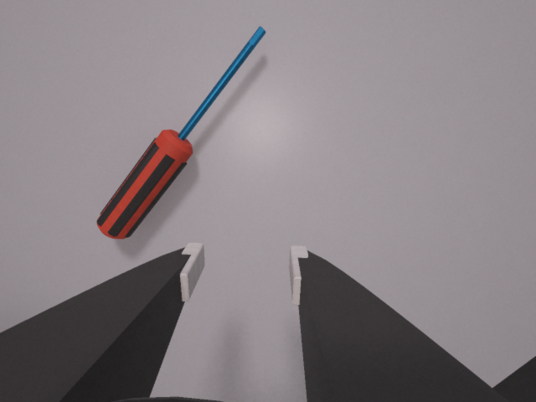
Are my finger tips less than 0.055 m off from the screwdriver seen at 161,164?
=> No
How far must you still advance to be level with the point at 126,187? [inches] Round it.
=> Something like 2 in.
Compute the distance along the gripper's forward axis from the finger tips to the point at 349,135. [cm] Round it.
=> Roughly 8 cm.
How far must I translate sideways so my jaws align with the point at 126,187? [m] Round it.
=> Looks like 0.08 m left.
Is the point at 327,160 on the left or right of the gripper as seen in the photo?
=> Pretty sure it's right.
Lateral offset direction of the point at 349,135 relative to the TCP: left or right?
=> Right, I think.
